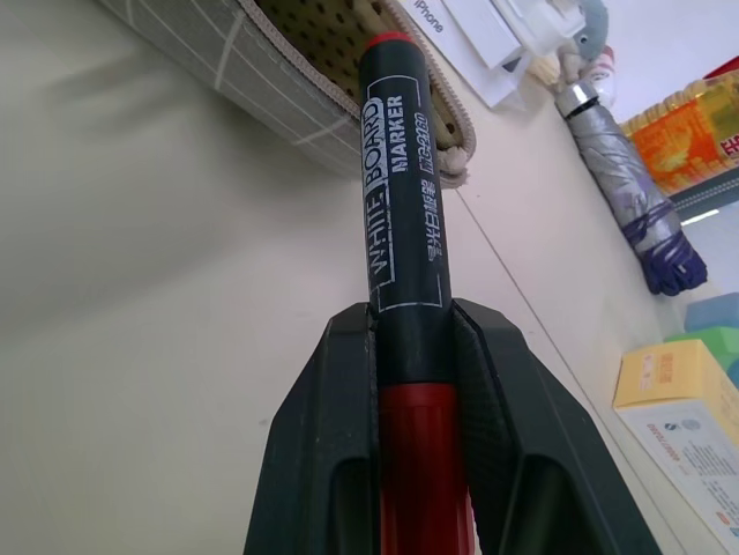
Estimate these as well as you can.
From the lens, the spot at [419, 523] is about 0.08 meters away.
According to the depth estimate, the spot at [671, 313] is 0.49 meters from the camera.
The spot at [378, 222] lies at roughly 0.10 meters from the camera.
